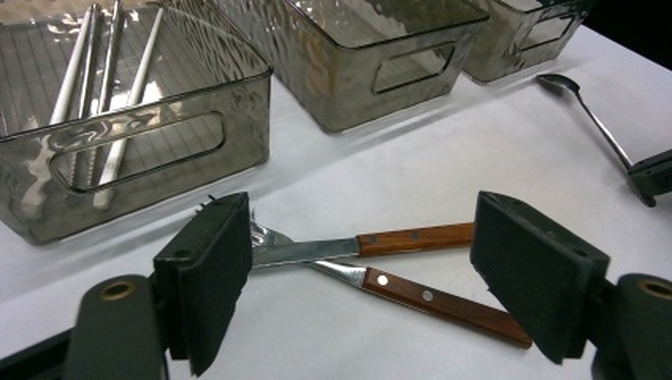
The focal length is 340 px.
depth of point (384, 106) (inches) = 11
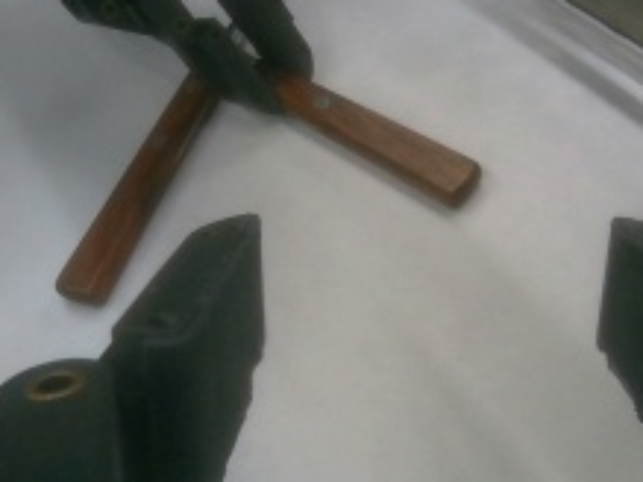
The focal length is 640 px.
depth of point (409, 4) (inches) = 10
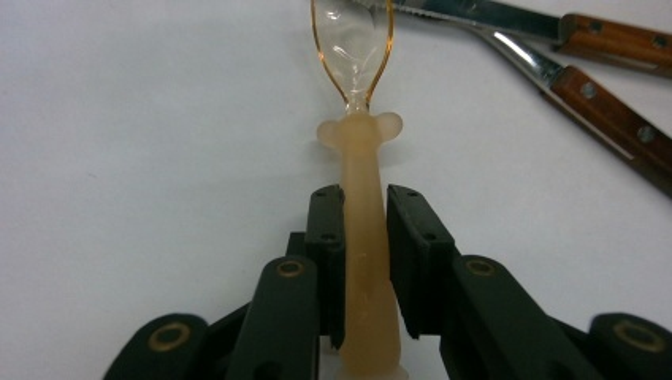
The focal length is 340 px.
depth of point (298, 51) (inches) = 5
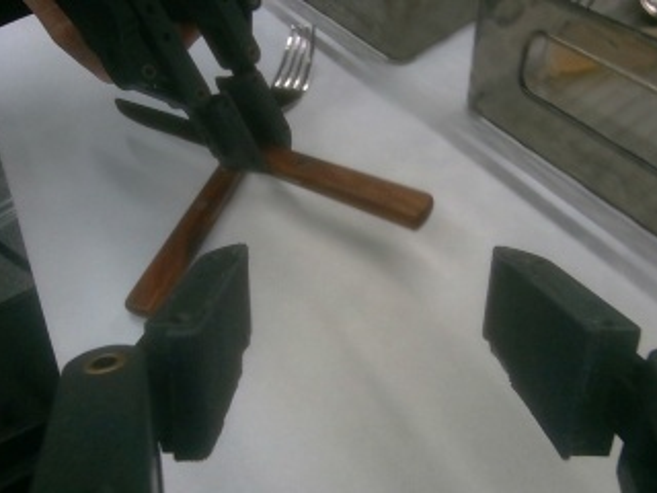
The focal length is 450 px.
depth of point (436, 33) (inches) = 11
